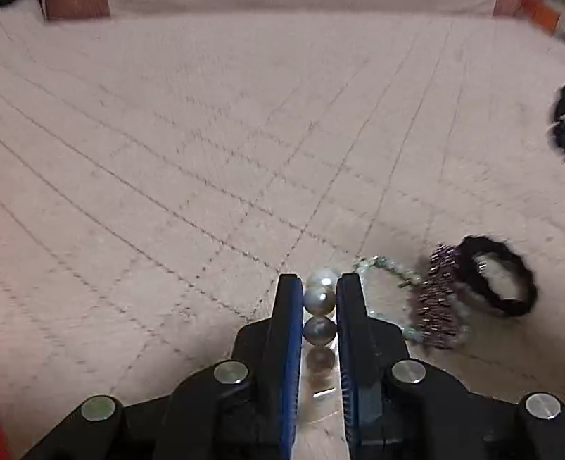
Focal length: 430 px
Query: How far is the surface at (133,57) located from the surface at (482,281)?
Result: 14.4 in
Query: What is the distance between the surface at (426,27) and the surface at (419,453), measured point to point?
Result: 23.0 in
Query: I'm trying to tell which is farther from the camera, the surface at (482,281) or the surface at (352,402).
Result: the surface at (482,281)
